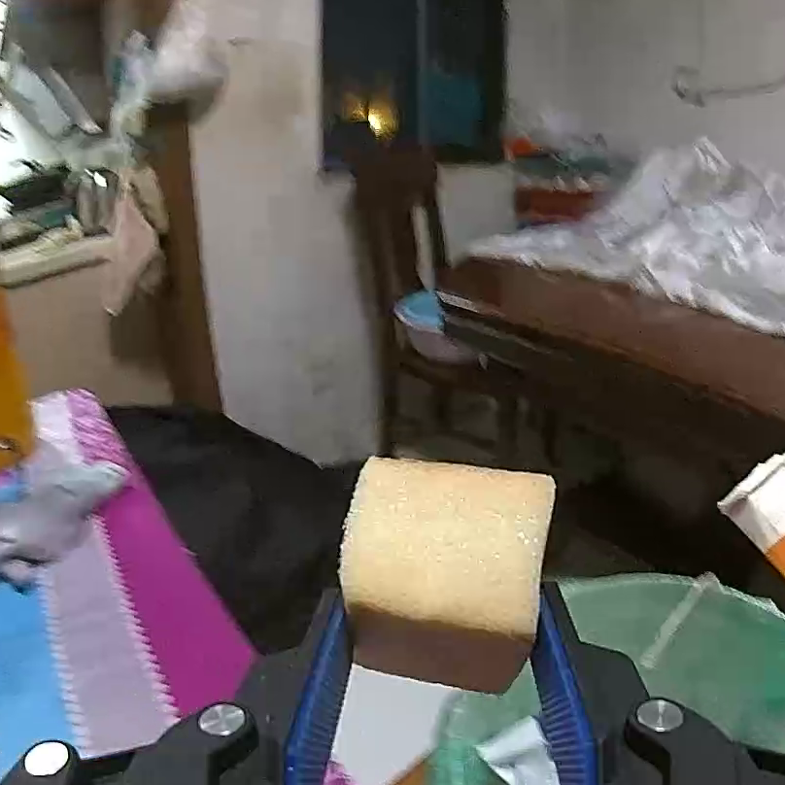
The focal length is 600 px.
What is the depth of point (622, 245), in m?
1.102
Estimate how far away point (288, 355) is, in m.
1.607
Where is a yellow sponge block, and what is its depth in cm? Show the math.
Pixel: (445, 547)
Edge pixels: (341, 559), (539, 587)
Apparent size = √((539 - 341)² + (587 - 559)²) = 200 px
Actual size ≈ 3.9 cm
Distance = focal length · actual size / apparent size = 600 · 3.9 / 200 = 11.7 cm
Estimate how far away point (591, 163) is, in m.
1.705
